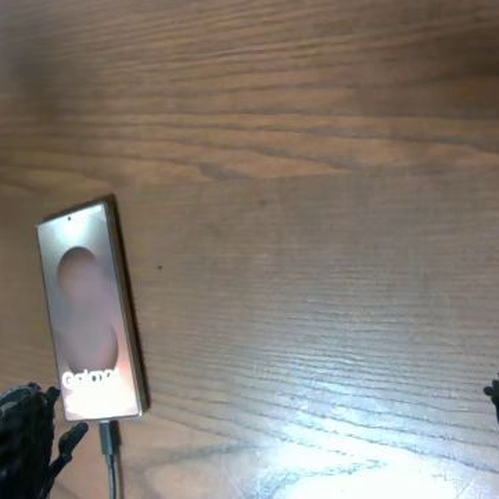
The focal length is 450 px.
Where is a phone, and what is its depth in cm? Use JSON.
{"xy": [79, 241], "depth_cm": 34.8}
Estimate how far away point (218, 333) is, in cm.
31.4
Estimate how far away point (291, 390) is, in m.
0.293
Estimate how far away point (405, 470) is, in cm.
26.6
